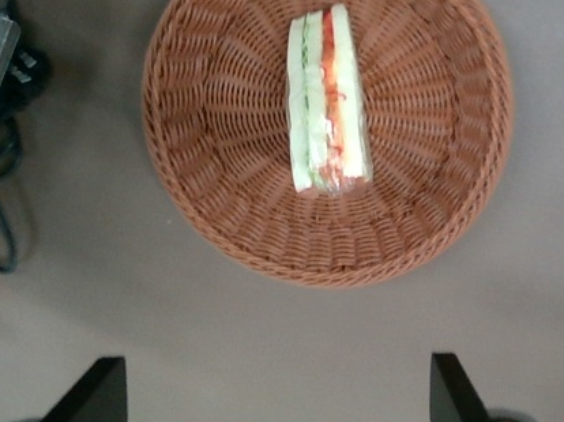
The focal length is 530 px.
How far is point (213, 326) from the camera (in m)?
0.537
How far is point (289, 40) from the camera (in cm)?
42.2
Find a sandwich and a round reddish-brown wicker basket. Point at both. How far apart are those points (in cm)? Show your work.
Sandwich: pixel (326, 104), depth ≈ 37.9 cm
Round reddish-brown wicker basket: pixel (452, 173), depth ≈ 45.3 cm
Offset in the image plane ≈ 11.7 cm
Depth offset = 45.3 − 37.9 = 7.4 cm
Total distance = √(offset in the image plane² + depth offset²) = √(11.7² + 7.4²) = 13.8 cm
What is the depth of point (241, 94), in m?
0.461
